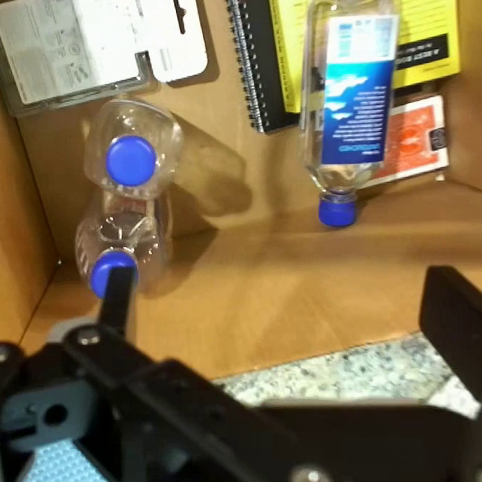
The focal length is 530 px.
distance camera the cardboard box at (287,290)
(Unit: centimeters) The cardboard box at (287,290) sits about 35.6 centimeters away.
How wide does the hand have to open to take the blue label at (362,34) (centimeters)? About 4.9 centimeters across.
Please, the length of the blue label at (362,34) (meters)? It measures roughly 0.103 meters.
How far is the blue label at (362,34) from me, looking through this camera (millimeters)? Maybe 367 millimeters.
